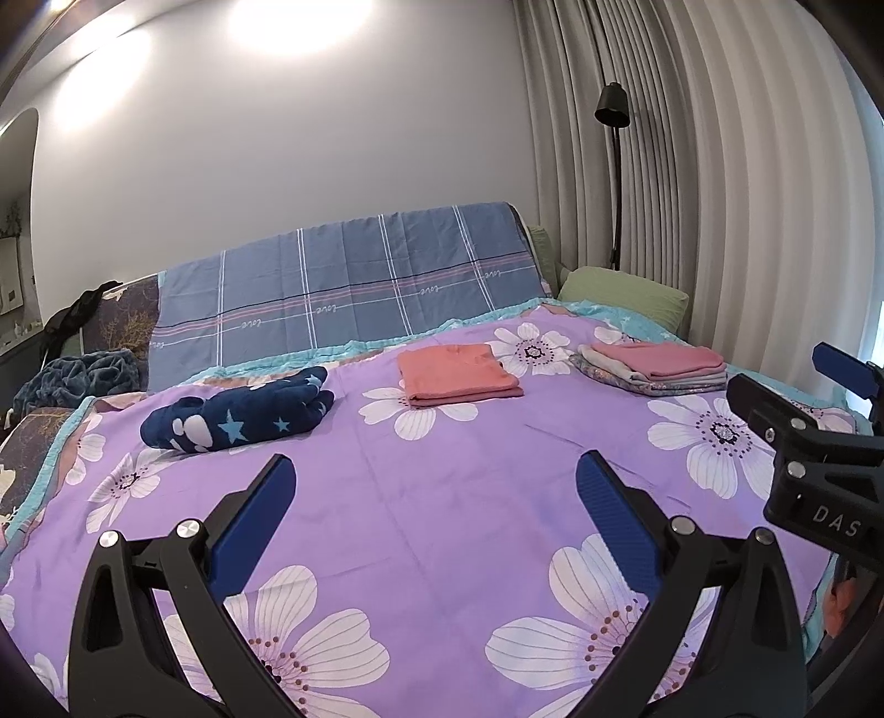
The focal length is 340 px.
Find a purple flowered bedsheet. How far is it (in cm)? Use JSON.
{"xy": [437, 569], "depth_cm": 27.0}
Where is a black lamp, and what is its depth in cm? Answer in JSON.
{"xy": [612, 110], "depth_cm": 78.4}
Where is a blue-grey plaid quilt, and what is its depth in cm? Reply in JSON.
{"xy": [403, 273], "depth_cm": 117.9}
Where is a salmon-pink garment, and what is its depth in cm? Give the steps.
Position in the image: (440, 375)
Opposite edges: (403, 379), (502, 367)
Apparent size = √((502 - 403)² + (379 - 367)²) = 100 px
Actual size ≈ 18.7 cm
Depth = focal length × actual size / apparent size = 340 × 18.7 / 100 = 63.6 cm
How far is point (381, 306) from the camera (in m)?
1.115
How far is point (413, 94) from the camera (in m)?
1.204
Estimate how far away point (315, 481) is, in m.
0.391
